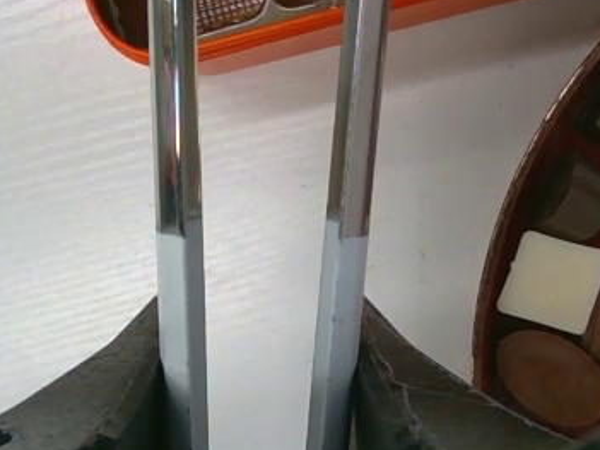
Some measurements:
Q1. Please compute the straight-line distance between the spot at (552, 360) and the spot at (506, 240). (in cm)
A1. 4.1 cm

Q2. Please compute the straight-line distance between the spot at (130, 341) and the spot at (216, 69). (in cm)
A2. 15.3 cm

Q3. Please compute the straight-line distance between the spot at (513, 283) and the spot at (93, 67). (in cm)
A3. 15.7 cm

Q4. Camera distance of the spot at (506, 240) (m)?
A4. 0.228 m

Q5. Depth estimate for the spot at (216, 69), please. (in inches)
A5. 9.7 in

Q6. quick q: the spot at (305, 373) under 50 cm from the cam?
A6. yes

